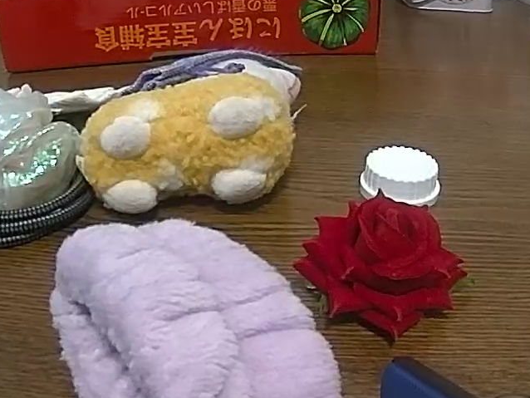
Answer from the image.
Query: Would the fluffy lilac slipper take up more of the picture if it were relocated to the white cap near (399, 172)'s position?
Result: No.
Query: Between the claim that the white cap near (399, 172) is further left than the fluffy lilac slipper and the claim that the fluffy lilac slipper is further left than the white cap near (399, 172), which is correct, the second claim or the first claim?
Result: The second claim.
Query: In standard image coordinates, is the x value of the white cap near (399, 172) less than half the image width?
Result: No.
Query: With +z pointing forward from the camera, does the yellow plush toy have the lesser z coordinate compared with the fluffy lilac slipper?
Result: No.
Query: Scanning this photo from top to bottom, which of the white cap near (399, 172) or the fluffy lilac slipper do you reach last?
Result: The fluffy lilac slipper.
